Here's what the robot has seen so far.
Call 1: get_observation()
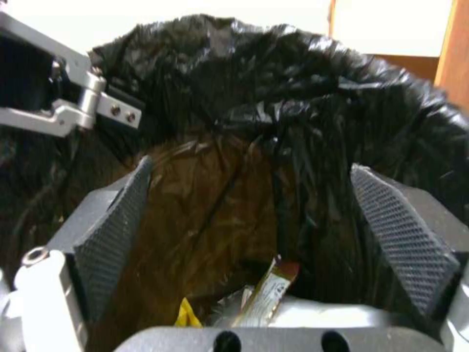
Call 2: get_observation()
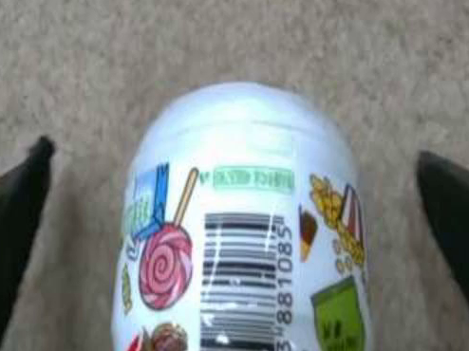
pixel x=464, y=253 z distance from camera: 11.0 centimeters
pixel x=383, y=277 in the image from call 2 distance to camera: 13.5 centimeters
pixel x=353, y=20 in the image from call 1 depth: 82.6 centimeters
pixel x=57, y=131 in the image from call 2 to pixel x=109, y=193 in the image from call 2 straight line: 2.3 centimeters
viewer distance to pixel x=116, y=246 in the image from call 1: 8.8 centimeters
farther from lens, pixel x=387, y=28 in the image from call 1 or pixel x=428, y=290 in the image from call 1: pixel x=387, y=28 in the image from call 1
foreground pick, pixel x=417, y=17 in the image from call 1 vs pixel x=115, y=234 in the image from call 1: pixel x=115, y=234 in the image from call 1
